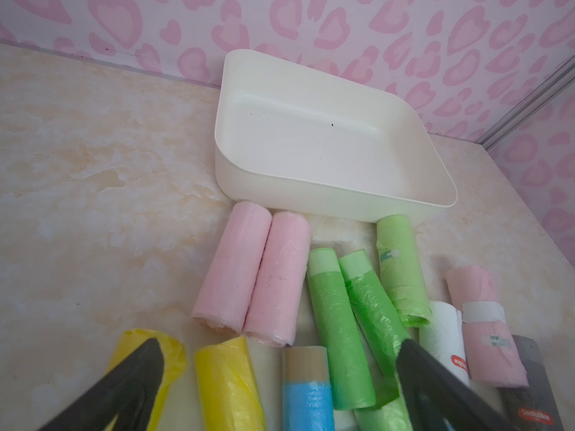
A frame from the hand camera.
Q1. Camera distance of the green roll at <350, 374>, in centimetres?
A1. 22.1 centimetres

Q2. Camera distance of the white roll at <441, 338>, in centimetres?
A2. 26.7 centimetres

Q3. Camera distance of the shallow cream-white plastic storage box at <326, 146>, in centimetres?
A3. 44.6 centimetres

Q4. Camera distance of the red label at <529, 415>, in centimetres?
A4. 25.5 centimetres

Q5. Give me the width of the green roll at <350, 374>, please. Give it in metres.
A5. 0.039 metres

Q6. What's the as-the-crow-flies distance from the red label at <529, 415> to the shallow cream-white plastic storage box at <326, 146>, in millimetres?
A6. 412 millimetres

